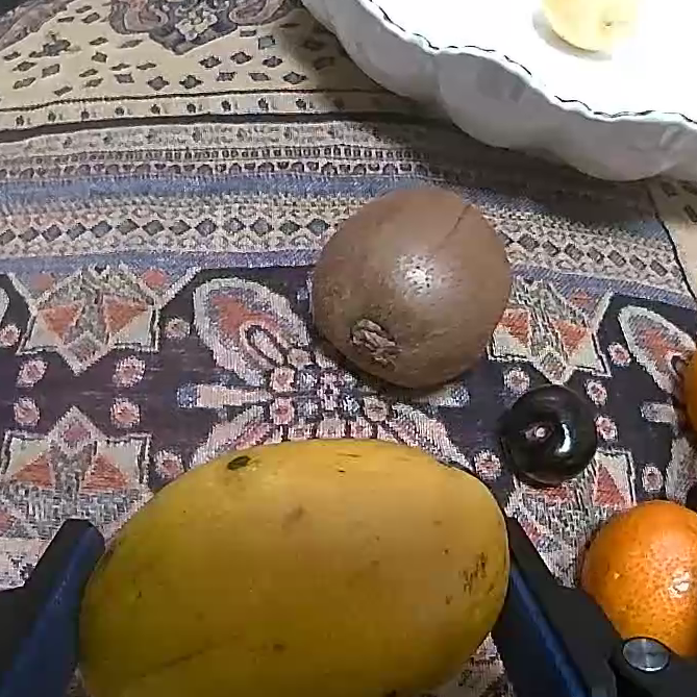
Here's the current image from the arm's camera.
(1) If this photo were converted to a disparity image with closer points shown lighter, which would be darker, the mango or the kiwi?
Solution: the kiwi
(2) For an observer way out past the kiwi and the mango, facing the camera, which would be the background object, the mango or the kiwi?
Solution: the mango
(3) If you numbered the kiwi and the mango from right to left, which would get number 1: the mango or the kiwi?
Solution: the kiwi
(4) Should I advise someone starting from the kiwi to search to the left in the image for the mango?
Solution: yes
